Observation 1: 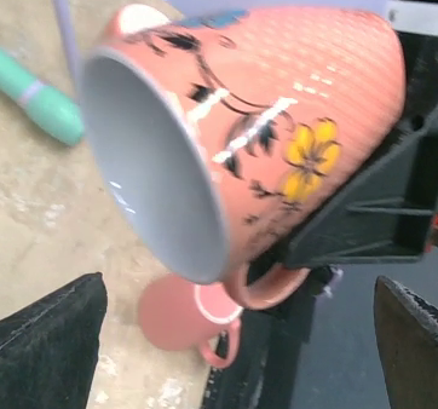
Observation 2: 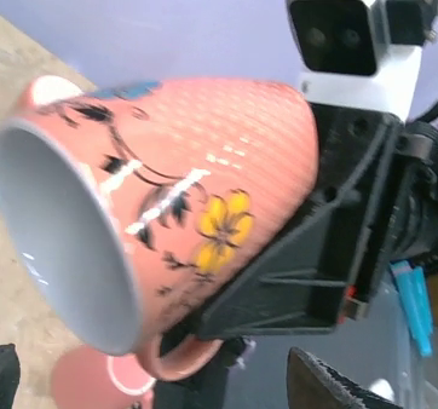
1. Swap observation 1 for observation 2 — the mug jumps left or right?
left
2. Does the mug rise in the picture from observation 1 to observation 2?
no
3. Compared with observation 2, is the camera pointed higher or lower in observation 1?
lower
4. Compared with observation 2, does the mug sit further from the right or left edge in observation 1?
left
